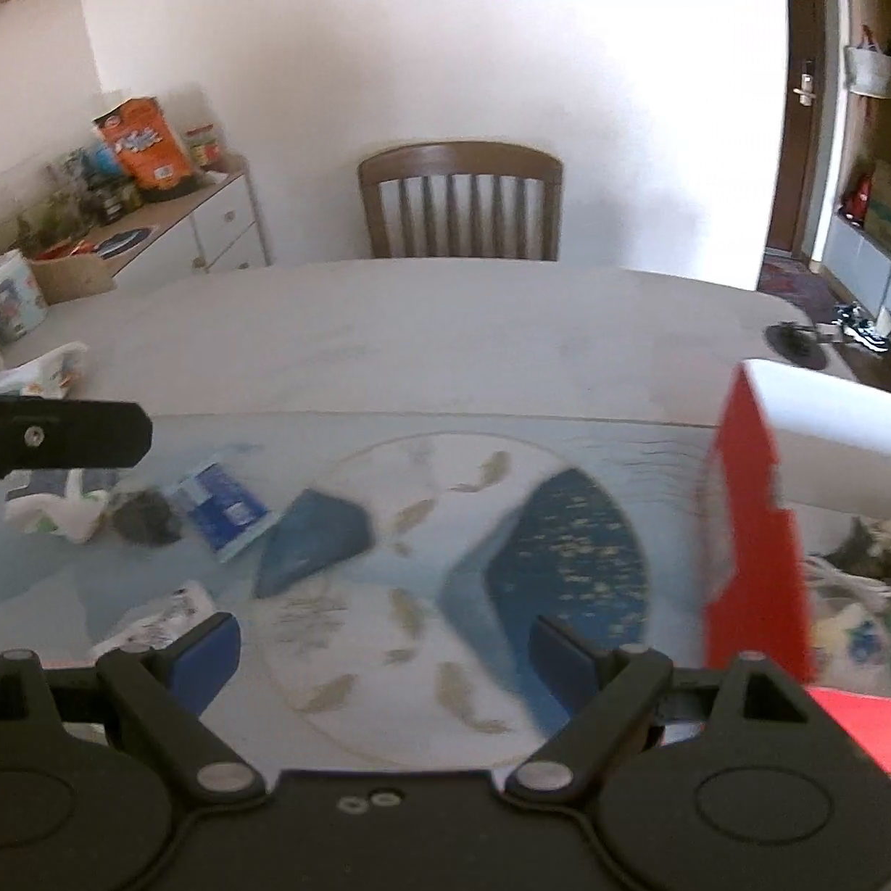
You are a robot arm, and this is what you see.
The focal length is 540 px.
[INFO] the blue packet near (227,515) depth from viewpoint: 35.8 cm.
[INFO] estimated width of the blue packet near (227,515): 4.5 cm.
